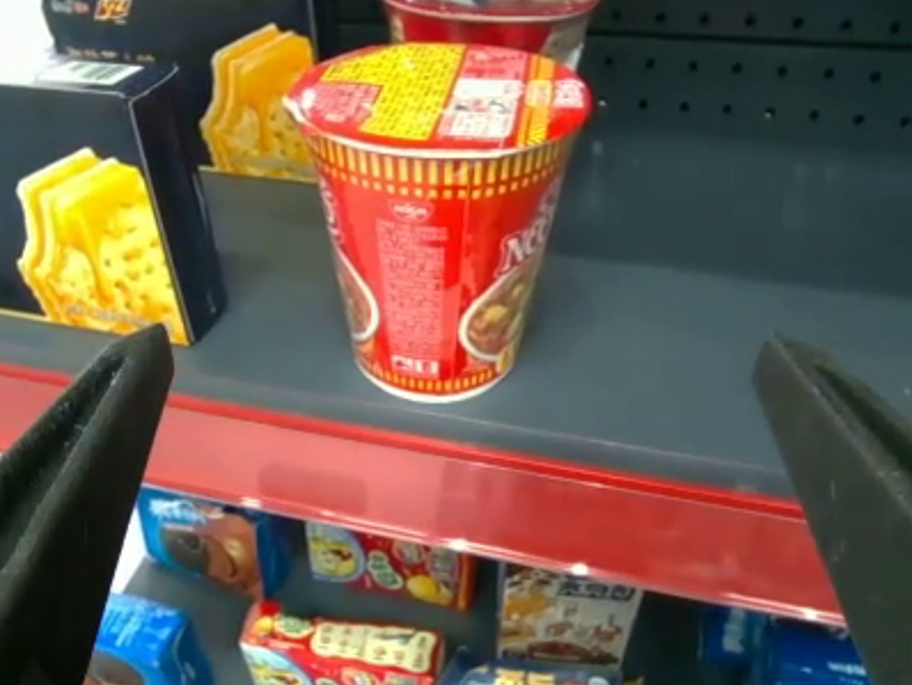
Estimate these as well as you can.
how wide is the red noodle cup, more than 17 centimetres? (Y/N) N
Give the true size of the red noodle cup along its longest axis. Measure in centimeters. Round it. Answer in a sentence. I'd guess 12 centimetres.
